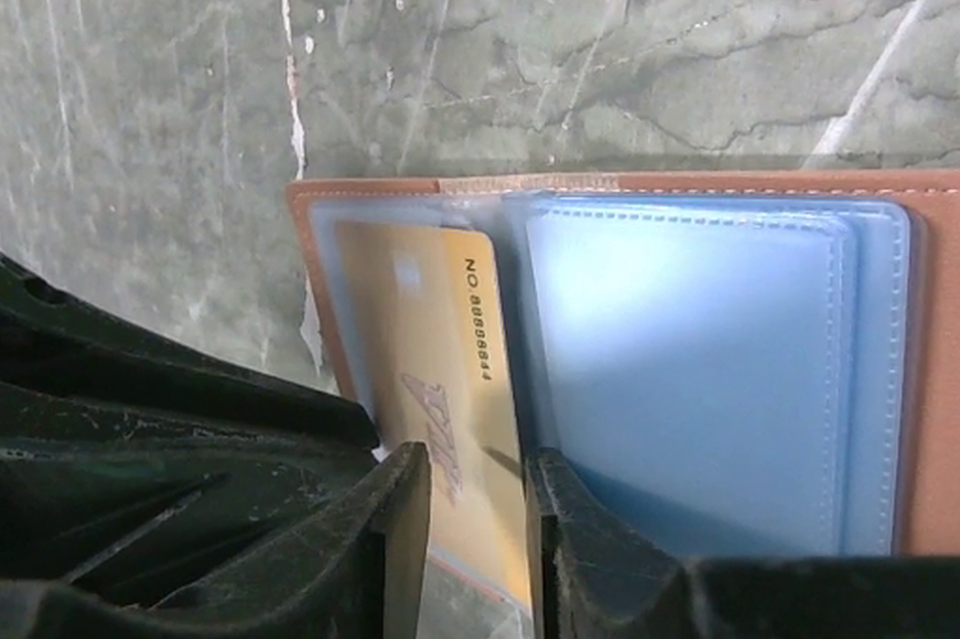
Q1. Which way, and how far, should the hand shift sideways to be centered on the gold credit card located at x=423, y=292? In centimetres, please.
A1. Left by 1.4cm

Q2. At what distance from the camera does the gold credit card appear?
a) 25.7cm b) 15.4cm
A2. b

